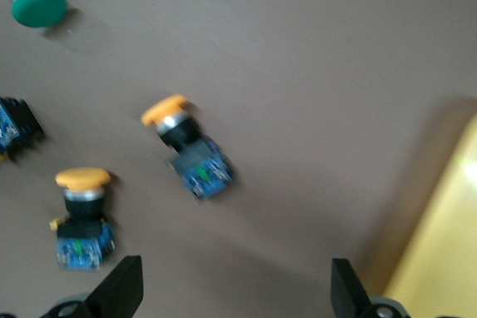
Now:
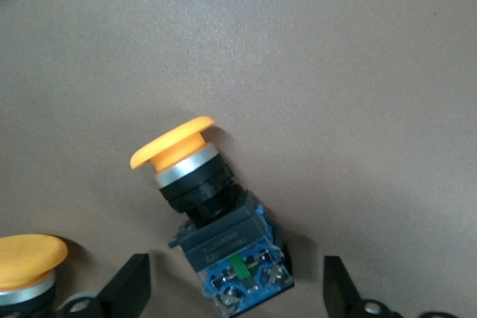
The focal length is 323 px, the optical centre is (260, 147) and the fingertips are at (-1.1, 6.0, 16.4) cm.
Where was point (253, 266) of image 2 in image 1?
[209, 171]
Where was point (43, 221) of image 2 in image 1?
[94, 161]
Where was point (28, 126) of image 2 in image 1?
[81, 107]
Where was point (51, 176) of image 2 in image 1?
[96, 135]
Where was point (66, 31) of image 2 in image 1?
[101, 52]
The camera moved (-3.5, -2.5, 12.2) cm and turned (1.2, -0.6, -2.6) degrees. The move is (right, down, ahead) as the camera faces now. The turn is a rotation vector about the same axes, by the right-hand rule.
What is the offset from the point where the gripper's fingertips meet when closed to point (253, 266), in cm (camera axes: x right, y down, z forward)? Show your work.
Same point in image 1: (209, 171)
Lens distortion: small
Corrected for the turn = (209, 171) rotated by (-1.2, 0.6, 2.6) degrees = (211, 176)
Parallax in y = 176 - 266 = -90 px
Pixels from centre = 176 - 147 = 29 px
Depth = (focal length * move down - pixels from centre * move ahead) / parallax = (323 * (-2.5) - 29 * 12.2) / (-90) = (-807.5 - 353.8) / (-90) = -1161.3 / (-90) = 12.9 cm
Right of the camera = (x - centre x) * depth / focal length = (253 - 260) * 12.9 / 323 = -0.3 cm
Down from the camera = (y - centre y) * depth / focal length = (266 - 147) * 12.9 / 323 = 4.8 cm
From the fingertips = (right, down, depth) - fingertips = (-0.3, 4.8, 12.9) - (-1.1, 6.0, 16.4) = (0.8, -1.2, -3.5) cm
Between the fingers? maybe
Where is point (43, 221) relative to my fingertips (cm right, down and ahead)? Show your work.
Same point in image 1: (94, 161)
Lens distortion: small
Corrected for the turn = (94, 161) rotated by (-1.2, 0.6, 2.6) degrees = (97, 160)
Parallax in y = 160 - 221 = -61 px
Pixels from centre = 160 - 147 = 13 px
Depth = (focal length * move down - pixels from centre * move ahead) / parallax = (323 * (-2.5) - 13 * 12.2) / (-61) = (-807.5 - 158.6) / (-61) = -966.1 / (-61) = 15.8 cm
Right of the camera = (x - centre x) * depth / focal length = (43 - 260) * 15.8 / 323 = -10.6 cm
Down from the camera = (y - centre y) * depth / focal length = (221 - 147) * 15.8 / 323 = 3.6 cm
From the fingertips = (right, down, depth) - fingertips = (-10.6, 3.6, 15.8) - (-1.1, 6.0, 16.4) = (-9.5, -2.4, -0.6) cm
Between the fingers? no
